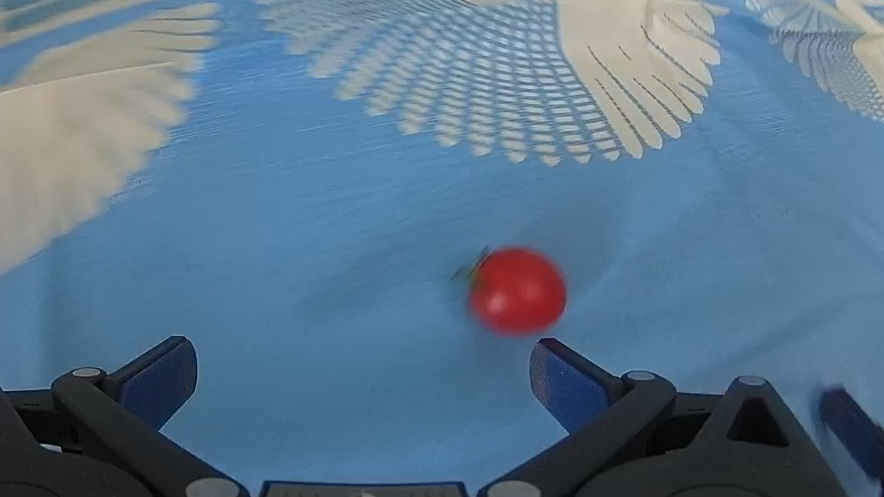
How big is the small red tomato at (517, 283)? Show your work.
True size ≈ 2.9 cm
Opposite edges: (517, 248), (517, 333)
Size in the image = 333 - 248 = 85 px
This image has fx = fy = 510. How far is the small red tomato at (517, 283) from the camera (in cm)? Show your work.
Depth = focal length * true size / size in the image = 510 * 2.9 / 85 = 17.4 cm
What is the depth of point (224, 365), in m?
0.171
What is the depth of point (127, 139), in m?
0.214
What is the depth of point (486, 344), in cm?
17.2
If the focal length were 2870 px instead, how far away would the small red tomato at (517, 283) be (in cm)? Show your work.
Depth = focal length * true size / size in the image = 2870 * 2.9 / 85 = 97.9 cm
